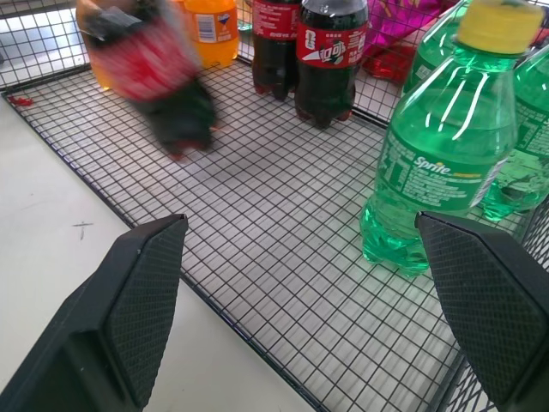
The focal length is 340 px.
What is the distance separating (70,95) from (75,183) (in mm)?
155

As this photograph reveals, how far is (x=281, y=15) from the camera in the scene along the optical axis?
31.4 cm

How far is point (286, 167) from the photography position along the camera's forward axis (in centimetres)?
30.7

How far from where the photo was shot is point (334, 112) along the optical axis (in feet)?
1.120

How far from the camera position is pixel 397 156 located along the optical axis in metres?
0.181

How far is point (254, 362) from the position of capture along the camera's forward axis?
19.1 cm

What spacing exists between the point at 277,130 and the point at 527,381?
307 millimetres

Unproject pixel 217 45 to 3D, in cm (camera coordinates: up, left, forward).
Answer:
(19.5, 6.5, 41.5)

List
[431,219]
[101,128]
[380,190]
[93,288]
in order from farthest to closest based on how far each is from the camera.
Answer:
[101,128] → [380,190] → [431,219] → [93,288]

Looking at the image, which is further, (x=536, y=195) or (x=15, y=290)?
(x=536, y=195)

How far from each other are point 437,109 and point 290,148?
0.578 ft

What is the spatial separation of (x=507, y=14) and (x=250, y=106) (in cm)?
26.7

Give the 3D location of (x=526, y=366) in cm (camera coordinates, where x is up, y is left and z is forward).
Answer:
(-2.9, -4.7, 6.1)

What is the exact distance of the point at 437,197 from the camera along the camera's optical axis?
0.600ft

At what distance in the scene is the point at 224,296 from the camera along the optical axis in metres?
0.217

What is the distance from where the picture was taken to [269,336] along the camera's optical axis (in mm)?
201

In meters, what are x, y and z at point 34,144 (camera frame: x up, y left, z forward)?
(0.056, 0.220, 0.314)

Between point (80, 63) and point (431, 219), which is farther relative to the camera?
point (80, 63)

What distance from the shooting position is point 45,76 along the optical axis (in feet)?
1.304

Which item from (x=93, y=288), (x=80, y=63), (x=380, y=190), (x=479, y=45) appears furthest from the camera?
(x=80, y=63)

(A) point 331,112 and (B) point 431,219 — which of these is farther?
(A) point 331,112

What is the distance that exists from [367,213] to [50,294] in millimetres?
210
